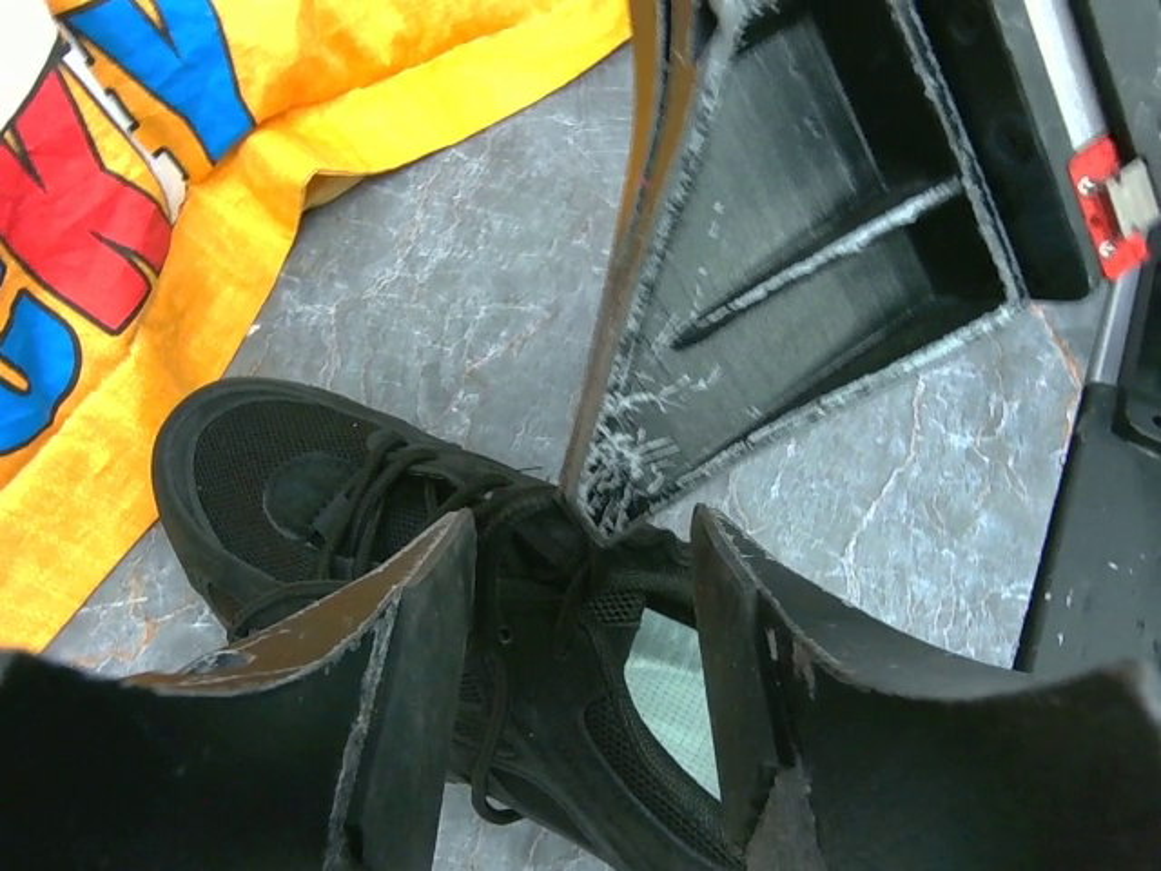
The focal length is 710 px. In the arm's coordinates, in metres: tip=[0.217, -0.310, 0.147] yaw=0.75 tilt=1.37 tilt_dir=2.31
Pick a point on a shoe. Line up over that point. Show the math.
Shoe: pixel (287, 485)
Where the gripper would land: (583, 527)
Offset right in the picture ~ -0.088 m
Offset up in the picture ~ 0.035 m
Picture right, in the arm's axes = (cos(yaw), sin(yaw)) = (cos(0.75), sin(0.75)) = (0.732, 0.682)
Picture up, in the arm's axes = (-sin(yaw), cos(yaw)) = (-0.682, 0.732)
Move = offset right * picture right + offset up * picture up = -0.088 * (0.732, 0.682) + 0.035 * (-0.682, 0.732) = (-0.088, -0.034) m
Target = tip + move = (0.217, -0.310) + (-0.088, -0.034) = (0.129, -0.344) m
Distance to move = sqrt((-0.088)**2 + (-0.034)**2) = 0.094 m
Lined up already (within 0.02 m)? 0.094 >= 0.02, so no
